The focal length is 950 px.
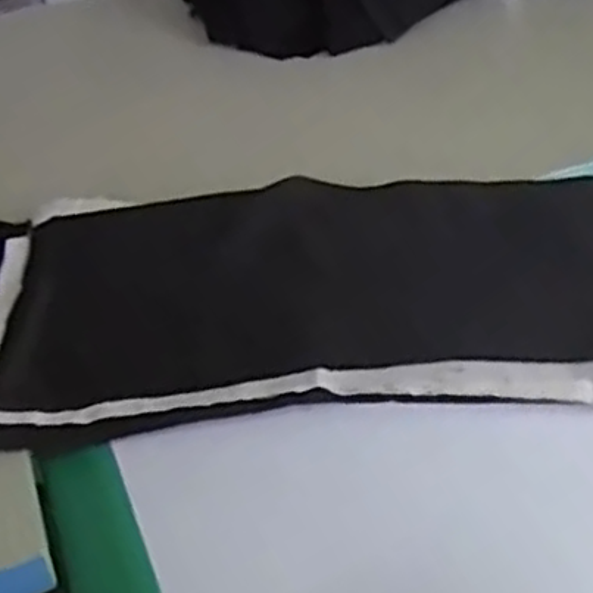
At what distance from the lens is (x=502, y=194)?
0.668 m

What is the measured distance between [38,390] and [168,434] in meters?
0.079

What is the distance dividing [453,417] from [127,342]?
0.198 meters

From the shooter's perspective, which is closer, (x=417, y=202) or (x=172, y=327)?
(x=172, y=327)

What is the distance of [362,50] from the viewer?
95.2 cm

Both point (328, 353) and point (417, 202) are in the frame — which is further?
point (417, 202)

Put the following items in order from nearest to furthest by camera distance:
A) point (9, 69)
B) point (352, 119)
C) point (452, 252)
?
point (452, 252) → point (352, 119) → point (9, 69)

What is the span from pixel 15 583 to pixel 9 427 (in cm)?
9.3

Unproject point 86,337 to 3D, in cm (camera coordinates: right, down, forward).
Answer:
(-12.6, 2.5, 57.7)

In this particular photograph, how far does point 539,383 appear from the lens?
0.533 m

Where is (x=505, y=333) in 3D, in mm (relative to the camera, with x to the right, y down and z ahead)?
(129, 23, 581)

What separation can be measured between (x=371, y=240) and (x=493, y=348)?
10.6 cm

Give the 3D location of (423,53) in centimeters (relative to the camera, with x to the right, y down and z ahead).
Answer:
(12.9, -24.6, 95.2)

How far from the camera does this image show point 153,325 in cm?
57.8

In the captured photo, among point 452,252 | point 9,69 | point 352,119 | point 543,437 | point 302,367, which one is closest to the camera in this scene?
point 543,437

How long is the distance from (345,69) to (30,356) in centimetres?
49.6

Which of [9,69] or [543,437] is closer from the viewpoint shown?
[543,437]

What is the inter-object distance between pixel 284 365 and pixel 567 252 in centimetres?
20.2

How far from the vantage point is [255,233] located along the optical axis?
0.626 metres

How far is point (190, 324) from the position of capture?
1.886 feet

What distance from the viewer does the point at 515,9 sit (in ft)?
3.365

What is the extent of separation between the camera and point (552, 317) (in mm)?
590

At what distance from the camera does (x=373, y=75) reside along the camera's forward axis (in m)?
0.925
